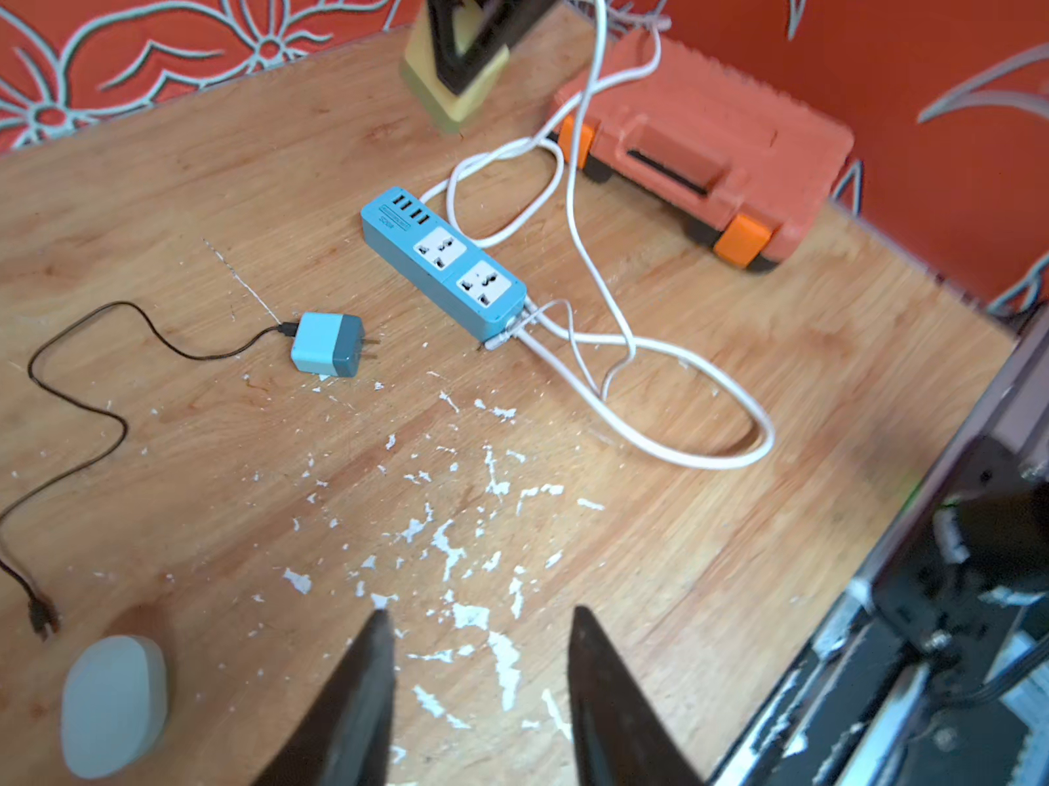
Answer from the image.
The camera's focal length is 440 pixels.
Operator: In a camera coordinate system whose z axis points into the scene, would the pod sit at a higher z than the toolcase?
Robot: no
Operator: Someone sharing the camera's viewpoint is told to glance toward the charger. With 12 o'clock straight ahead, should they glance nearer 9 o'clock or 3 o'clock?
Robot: 9 o'clock
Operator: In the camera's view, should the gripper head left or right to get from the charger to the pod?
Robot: left
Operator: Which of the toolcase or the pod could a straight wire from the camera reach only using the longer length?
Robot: the toolcase
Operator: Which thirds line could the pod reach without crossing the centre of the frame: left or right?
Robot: left
